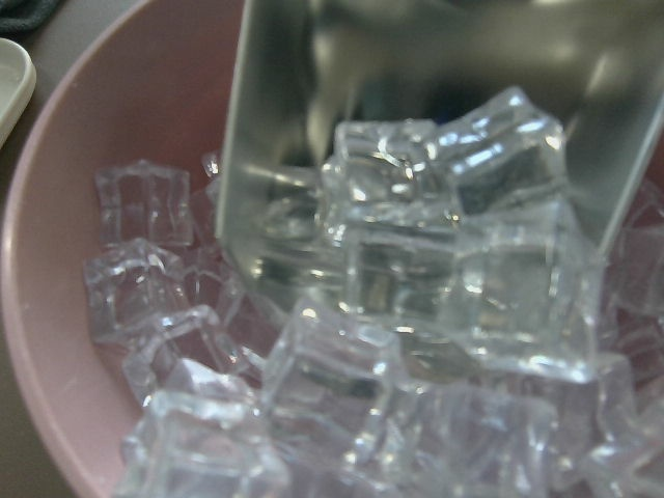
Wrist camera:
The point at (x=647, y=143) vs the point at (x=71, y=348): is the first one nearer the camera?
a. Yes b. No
b
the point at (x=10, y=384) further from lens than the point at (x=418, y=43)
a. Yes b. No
a
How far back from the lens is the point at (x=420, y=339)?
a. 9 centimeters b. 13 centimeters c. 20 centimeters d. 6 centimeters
b
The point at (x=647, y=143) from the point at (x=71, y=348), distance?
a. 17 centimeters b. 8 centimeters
a
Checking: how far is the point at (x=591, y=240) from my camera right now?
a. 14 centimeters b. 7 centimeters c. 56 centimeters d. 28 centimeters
a
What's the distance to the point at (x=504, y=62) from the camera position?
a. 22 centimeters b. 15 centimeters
b
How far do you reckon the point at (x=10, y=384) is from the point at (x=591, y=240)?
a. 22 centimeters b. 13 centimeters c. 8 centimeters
a
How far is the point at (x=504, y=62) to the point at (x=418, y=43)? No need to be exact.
3 centimeters
